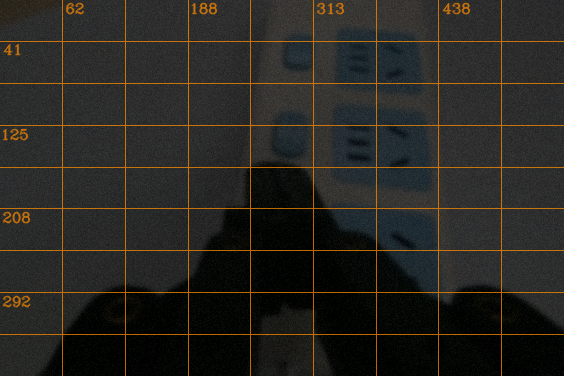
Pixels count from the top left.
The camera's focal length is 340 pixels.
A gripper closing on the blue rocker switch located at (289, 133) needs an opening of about 11 mm.
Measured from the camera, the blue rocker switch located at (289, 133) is 123 mm away.
